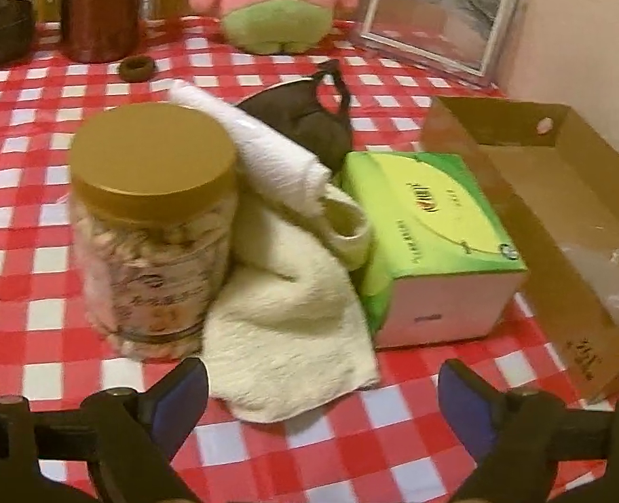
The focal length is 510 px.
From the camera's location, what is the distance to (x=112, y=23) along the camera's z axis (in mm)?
557

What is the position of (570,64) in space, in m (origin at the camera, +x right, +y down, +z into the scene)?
(0.338, -0.243, 0.563)

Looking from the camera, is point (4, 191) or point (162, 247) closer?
point (162, 247)

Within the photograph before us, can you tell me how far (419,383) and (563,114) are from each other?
1.391ft

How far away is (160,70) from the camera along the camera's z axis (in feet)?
1.897

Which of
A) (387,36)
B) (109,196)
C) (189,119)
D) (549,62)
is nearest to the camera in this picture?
(109,196)

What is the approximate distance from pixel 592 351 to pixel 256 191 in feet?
0.854

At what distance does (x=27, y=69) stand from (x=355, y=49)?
45.9 centimetres

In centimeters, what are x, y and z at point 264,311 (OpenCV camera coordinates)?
(-2.7, 3.5, 29.5)

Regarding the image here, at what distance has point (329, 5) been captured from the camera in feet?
2.069

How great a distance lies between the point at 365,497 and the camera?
0.863 feet

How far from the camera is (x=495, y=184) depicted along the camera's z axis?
0.412 meters

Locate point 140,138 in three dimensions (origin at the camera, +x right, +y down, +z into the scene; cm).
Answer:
(-9.1, -6.1, 25.8)

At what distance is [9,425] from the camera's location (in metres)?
0.078

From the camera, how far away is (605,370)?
1.005 ft

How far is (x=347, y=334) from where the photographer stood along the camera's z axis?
0.321m

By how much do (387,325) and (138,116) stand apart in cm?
19.8

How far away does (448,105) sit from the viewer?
1.657ft

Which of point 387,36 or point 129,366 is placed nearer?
point 129,366

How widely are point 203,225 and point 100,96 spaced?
0.361 metres

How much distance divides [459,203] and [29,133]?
41.7cm

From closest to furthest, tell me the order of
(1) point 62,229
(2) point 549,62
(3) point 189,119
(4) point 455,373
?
(4) point 455,373 → (3) point 189,119 → (1) point 62,229 → (2) point 549,62

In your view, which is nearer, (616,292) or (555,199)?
(616,292)
